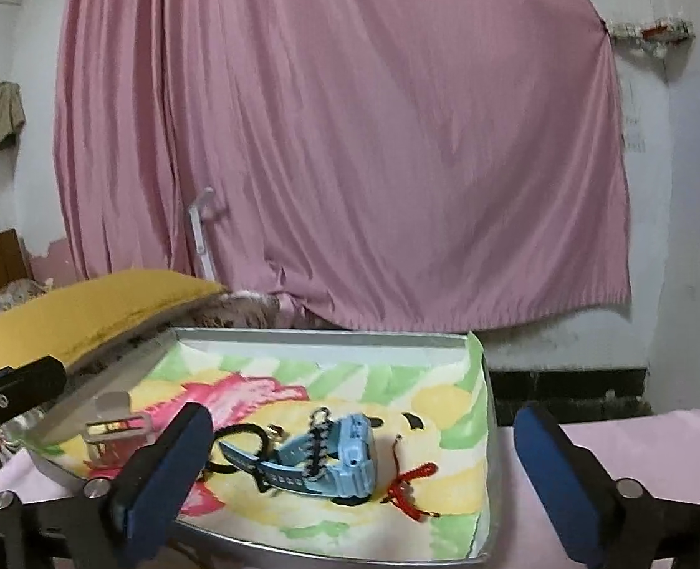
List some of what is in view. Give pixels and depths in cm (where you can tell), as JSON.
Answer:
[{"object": "metal tray", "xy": [357, 563], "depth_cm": 13.2}, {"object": "blue watch", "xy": [331, 456], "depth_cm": 20.8}, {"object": "red cord bracelet", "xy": [403, 488]}]

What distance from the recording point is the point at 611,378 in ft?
4.024

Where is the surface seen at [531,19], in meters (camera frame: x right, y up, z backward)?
(0.562, 0.845, -0.896)

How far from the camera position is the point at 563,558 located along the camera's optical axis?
142 mm

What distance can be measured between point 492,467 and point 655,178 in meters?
1.342

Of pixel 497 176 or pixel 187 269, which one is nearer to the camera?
pixel 497 176

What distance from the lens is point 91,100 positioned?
53.49 inches

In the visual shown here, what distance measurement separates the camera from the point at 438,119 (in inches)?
42.77

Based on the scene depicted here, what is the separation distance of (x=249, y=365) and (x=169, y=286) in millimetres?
547

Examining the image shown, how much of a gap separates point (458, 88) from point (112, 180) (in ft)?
4.927

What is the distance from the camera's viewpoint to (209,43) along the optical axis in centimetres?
120.3

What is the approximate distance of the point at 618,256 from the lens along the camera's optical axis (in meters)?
1.066

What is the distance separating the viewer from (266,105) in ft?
3.993

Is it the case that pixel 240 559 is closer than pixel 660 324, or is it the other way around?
pixel 240 559

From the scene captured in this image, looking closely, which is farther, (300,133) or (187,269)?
(187,269)

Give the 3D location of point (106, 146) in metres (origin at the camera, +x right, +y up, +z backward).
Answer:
(-1.121, 0.642, -1.422)

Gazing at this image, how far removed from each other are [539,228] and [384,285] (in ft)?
1.865

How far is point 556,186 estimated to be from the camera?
1075 millimetres
